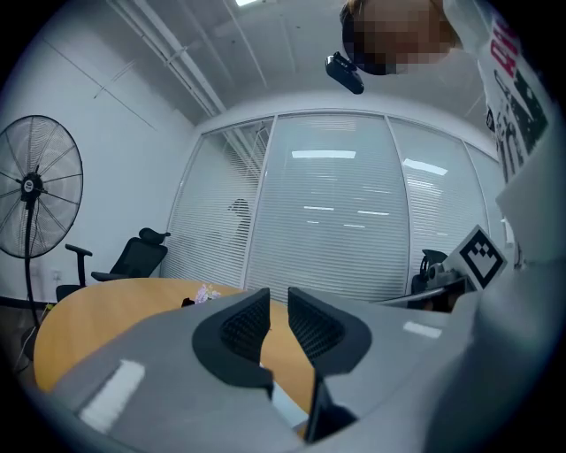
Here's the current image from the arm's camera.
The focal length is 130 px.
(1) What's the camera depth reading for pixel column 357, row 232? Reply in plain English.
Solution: 77.7 centimetres, roughly.
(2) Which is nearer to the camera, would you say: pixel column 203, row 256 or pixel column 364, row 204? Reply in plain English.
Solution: Going with pixel column 364, row 204.
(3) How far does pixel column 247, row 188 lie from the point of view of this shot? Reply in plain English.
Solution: It's roughly 106.6 centimetres from the lens.
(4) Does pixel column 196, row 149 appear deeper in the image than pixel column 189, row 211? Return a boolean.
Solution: true
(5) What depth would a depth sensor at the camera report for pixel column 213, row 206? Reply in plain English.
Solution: Depth: 112.5 centimetres.
